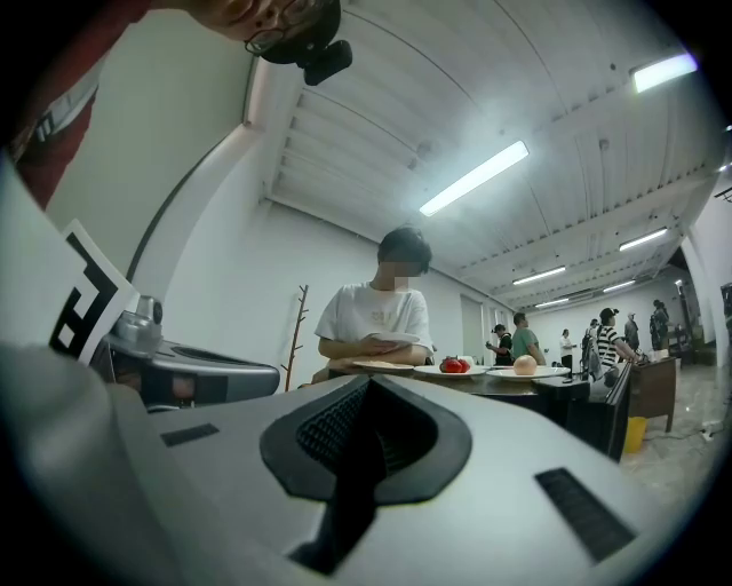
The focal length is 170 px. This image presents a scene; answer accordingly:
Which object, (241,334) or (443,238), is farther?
(443,238)

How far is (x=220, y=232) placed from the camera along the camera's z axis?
1.00 metres

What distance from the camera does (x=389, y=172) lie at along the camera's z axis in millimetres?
1689

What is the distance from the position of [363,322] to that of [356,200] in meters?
1.95

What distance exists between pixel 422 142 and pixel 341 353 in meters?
1.49

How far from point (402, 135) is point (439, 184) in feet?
2.35

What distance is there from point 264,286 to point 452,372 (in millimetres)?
1901

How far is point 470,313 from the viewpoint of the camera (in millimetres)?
3684

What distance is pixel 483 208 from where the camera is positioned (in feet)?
6.49

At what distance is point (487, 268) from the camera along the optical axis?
307.6 centimetres

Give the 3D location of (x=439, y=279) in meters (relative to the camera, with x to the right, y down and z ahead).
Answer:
(1.358, -0.206, 3.293)

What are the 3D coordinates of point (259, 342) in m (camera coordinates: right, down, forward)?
(-1.117, 0.524, 1.519)

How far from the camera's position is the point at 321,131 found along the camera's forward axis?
4.221 ft

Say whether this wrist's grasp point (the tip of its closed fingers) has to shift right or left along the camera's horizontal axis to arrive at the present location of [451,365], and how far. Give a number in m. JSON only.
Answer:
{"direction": "right", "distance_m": 0.164}

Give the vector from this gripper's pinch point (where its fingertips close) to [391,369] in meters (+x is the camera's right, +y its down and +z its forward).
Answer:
(0.050, 0.113, 0.238)

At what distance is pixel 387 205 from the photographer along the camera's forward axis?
7.031ft

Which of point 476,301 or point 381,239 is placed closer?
point 381,239

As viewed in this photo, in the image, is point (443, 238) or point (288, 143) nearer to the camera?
point (288, 143)

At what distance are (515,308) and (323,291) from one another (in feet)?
17.36

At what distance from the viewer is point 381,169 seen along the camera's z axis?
1673 millimetres

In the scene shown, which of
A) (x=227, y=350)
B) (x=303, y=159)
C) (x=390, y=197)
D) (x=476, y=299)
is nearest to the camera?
(x=227, y=350)

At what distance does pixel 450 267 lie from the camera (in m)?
3.39

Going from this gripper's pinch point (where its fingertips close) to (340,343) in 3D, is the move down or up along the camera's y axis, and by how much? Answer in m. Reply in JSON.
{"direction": "down", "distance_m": 0.144}

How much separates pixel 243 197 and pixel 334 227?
1.28 m

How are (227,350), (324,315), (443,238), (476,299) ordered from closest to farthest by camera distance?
(324,315)
(227,350)
(443,238)
(476,299)

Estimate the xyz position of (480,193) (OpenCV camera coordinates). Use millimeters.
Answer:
(1359, -1192, 1778)

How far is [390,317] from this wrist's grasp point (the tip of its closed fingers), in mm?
557
